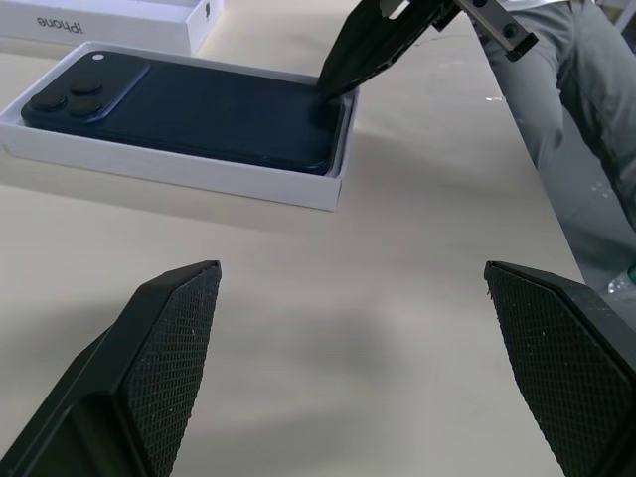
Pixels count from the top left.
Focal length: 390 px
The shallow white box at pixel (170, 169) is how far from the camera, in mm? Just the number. 187
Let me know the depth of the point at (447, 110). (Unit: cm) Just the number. 26.1
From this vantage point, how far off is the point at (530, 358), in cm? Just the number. 8.2
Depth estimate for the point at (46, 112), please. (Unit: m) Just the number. 0.191
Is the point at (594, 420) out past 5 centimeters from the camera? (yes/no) Yes
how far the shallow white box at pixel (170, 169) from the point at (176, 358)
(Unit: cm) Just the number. 13.5
